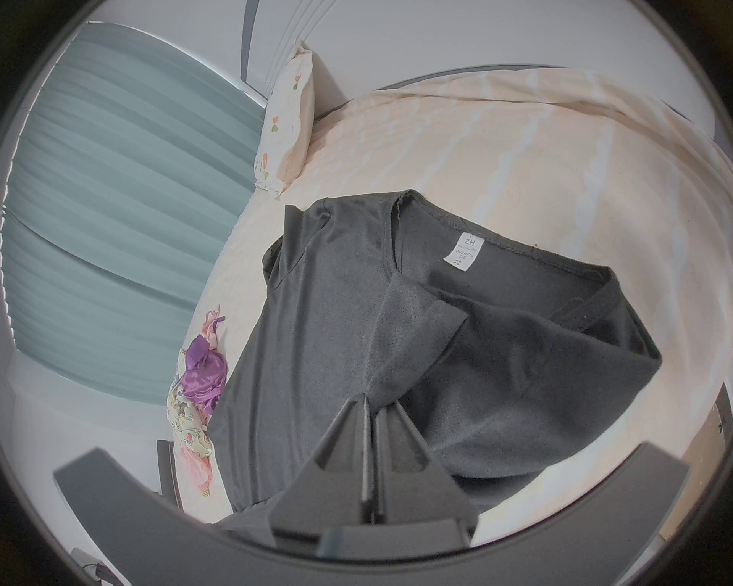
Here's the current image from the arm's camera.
Input: What depth does the camera see the spot at [493, 151] at in millimetres? Answer in a sentence.
Output: The range from the camera to the spot at [493, 151] is 146 mm.
Input: Guess how far the spot at [200, 218] is from the lens. (in millimetres) Answer in a sentence.
Output: Measured from the camera, the spot at [200, 218] is 1072 mm away.
Input: Which is nearer in depth, the spot at [470, 251] or the spot at [236, 245]? Answer in a sentence.
Output: Between the spot at [470, 251] and the spot at [236, 245], the one that comes first in depth is the spot at [470, 251].
Input: How far from the camera would you say the spot at [201, 314] is in millimetres? Tell me briefly.
Output: The spot at [201, 314] is at a depth of 833 mm.
Input: Find the distance between the spot at [345, 314] and the camera. (in millimetres) Tell me briefly.
Output: The depth of the spot at [345, 314] is 193 mm.
Input: Need depth of the spot at [458, 199] from the camera. (in millimetres) Answer in a sentence.
Output: From where the picture was taken, the spot at [458, 199] is about 159 mm away.
